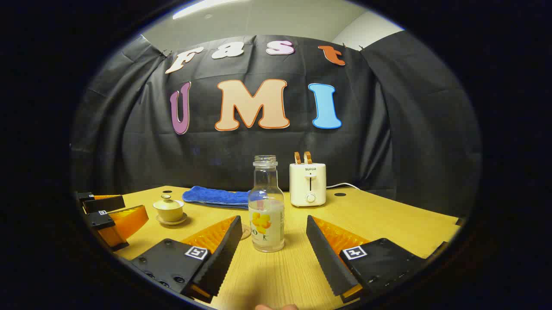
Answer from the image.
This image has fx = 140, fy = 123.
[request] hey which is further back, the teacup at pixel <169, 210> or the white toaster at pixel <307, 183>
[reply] The white toaster is further away.
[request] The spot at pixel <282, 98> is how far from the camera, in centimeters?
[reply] It's 67.8 cm away.
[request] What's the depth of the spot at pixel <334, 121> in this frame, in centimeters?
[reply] 69.2 cm from the camera.
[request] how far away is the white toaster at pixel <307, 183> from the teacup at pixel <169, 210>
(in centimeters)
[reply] About 43.9 cm apart.
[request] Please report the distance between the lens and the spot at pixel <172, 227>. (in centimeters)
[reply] Around 24.4 cm.
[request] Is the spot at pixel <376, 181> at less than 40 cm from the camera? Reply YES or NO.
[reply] NO
